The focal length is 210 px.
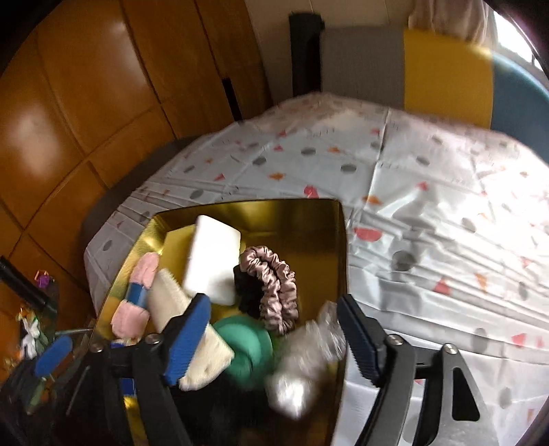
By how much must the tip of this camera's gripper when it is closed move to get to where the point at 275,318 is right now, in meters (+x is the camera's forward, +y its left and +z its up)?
(0.043, -0.001, -0.031)

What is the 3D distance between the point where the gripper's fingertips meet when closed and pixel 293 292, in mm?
59

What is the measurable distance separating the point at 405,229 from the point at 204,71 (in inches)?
43.46

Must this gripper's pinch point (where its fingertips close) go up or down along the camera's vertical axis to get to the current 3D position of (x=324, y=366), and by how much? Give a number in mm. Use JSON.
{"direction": "down", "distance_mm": 54}

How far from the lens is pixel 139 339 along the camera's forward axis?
0.623 ft

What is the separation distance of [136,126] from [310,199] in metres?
0.846

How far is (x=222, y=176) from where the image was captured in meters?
0.406

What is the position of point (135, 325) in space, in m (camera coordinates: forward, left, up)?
(0.198, 0.165, -0.103)

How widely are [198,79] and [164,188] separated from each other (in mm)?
739

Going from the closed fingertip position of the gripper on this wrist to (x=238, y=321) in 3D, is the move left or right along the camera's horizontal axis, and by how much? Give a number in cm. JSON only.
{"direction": "left", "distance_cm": 3.3}

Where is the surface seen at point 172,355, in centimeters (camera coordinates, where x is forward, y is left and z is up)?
(6.3, 3.7, -4.3)

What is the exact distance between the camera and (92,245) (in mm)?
395

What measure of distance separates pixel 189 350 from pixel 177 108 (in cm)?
102.5

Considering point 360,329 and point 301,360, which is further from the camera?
point 301,360

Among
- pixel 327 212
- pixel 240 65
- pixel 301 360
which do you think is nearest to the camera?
pixel 301 360

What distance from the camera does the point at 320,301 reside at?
0.203 m

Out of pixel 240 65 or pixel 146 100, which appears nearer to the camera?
pixel 146 100

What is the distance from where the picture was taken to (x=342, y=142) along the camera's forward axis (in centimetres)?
39.0

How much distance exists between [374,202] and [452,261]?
0.451ft

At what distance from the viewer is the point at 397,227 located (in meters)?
0.237

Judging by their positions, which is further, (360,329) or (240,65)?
(240,65)

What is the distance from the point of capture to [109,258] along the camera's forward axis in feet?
1.110

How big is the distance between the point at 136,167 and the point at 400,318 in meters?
0.906

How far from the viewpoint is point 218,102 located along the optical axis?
915 millimetres

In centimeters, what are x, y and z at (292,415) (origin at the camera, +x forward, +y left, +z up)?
(10.9, -1.4, -12.3)

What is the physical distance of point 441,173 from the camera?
0.959 ft

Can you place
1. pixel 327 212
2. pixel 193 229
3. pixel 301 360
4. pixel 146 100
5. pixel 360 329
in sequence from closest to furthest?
pixel 360 329 < pixel 301 360 < pixel 327 212 < pixel 193 229 < pixel 146 100
